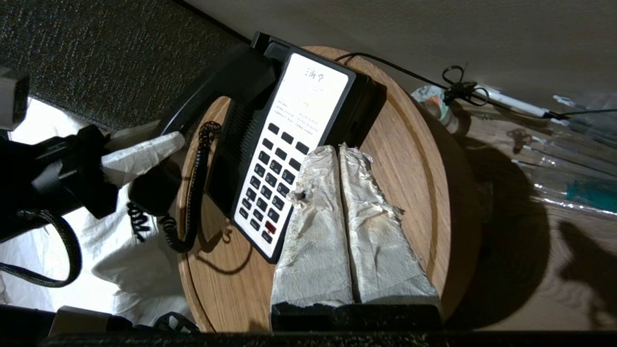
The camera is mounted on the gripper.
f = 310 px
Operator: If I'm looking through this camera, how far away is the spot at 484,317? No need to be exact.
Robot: About 0.72 m
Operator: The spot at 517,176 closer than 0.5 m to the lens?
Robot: No
